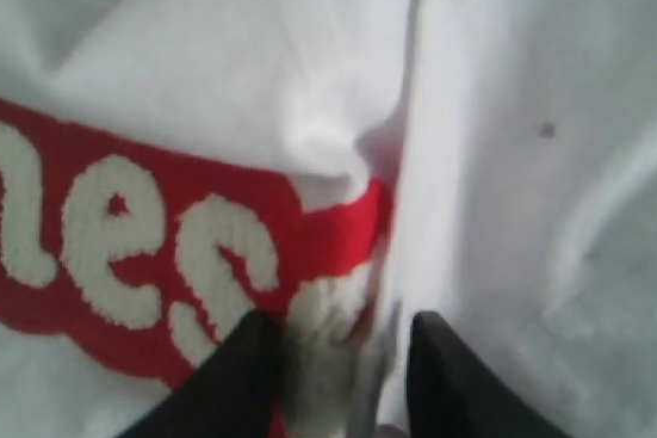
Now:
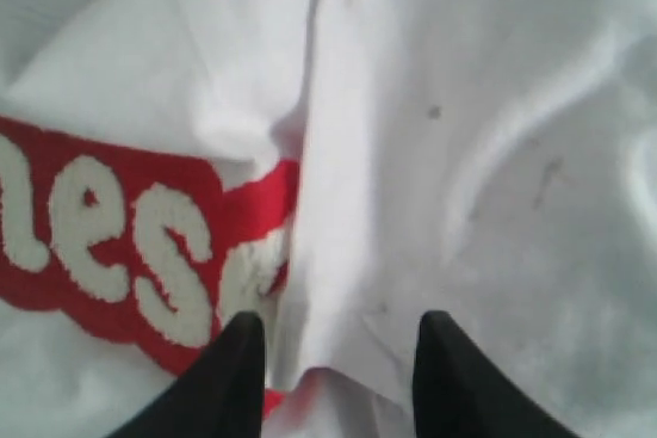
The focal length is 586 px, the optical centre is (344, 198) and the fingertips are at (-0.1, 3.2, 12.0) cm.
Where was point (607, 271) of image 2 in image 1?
out of view
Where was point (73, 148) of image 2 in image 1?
[100, 146]
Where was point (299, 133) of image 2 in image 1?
[395, 146]
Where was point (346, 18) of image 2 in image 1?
[451, 11]
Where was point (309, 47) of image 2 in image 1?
[410, 44]
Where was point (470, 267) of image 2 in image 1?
[583, 319]
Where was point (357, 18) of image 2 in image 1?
[463, 12]
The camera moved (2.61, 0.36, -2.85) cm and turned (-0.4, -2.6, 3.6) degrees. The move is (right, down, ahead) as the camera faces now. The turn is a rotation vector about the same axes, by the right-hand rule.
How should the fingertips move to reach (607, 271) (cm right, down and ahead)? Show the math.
Same point in image 1: out of view, so can't triangulate
Depth ≈ 14.3 cm
Right of the camera = (x - centre x) · depth / focal length = (607 - 344) · 14.3 / 586 = 6.4 cm
Down from the camera = (y - centre y) · depth / focal length = (271 - 198) · 14.3 / 586 = 1.8 cm
Offset = (right, down, depth) - fingertips = (6.4, 1.8, 14.3) - (-0.1, 3.2, 12.0) = (6.5, -1.4, 2.3) cm
Would closing now pinch that exact spot? no
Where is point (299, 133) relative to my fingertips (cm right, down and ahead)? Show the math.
Same point in image 1: (395, 146)
Lens distortion: small
Without the rotation = (395, 146) rotated by (0.4, 2.6, -3.6) degrees = (418, 138)
Disparity in x = 418 - 299 = 119 px
Pixels from centre = 418 - 344 = 74 px
Depth = (focal length · move right - pixels from centre · move ahead) / disparity = (586 · 2.61 - 74 · (-2.85)) / 119 = (1529.46 - (-210.9)) / 119 = 1740.36 / 119 = 14.6 cm
Right of the camera = (x - centre x) · depth / focal length = (299 - 344) · 14.6 / 586 = -1.1 cm
Down from the camera = (y - centre y) · depth / focal length = (133 - 198) · 14.6 / 586 = -1.6 cm
Offset = (right, down, depth) - fingertips = (-1.1, -1.6, 14.6) - (-0.1, 3.2, 12.0) = (-1.0, -4.8, 2.6) cm
Would closing now pinch that exact spot? no
